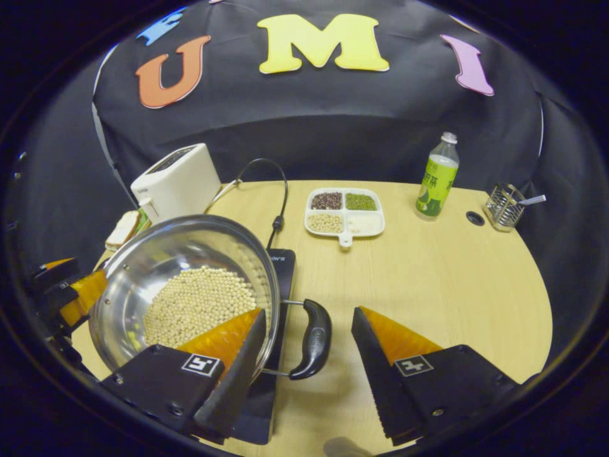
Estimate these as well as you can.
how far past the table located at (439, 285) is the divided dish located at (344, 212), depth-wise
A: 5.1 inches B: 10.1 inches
A
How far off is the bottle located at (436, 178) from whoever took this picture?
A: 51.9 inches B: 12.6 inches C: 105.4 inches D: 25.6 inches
B
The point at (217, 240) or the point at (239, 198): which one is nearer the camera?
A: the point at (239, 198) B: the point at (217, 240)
B
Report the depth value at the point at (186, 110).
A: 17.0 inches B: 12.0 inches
A
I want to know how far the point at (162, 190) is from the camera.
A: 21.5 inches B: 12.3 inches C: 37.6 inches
B
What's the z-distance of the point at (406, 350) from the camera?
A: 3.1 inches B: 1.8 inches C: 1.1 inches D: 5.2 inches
A
